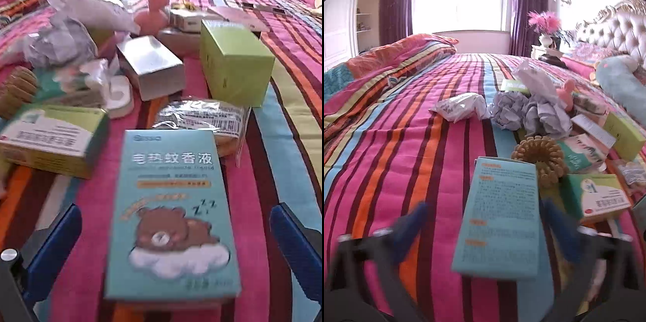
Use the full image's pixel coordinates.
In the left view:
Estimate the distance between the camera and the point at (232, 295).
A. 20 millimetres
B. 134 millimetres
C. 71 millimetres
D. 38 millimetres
C. 71 millimetres
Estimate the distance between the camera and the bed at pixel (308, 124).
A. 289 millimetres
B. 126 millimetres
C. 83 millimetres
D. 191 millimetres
D. 191 millimetres
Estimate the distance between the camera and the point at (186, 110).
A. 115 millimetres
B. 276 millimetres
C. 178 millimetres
C. 178 millimetres
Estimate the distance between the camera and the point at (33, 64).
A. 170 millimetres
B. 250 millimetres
B. 250 millimetres
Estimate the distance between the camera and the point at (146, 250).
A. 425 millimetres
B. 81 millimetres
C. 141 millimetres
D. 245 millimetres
B. 81 millimetres
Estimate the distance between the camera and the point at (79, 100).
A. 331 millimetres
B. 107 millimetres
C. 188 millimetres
C. 188 millimetres
